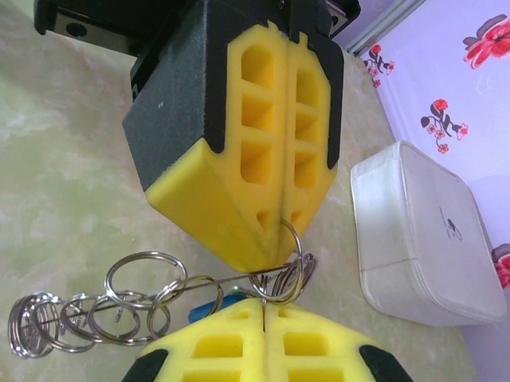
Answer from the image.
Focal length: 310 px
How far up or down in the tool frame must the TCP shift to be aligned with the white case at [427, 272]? Down 18.0 cm
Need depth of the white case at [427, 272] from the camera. 38.3 cm
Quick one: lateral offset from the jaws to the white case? Right 21.0 cm
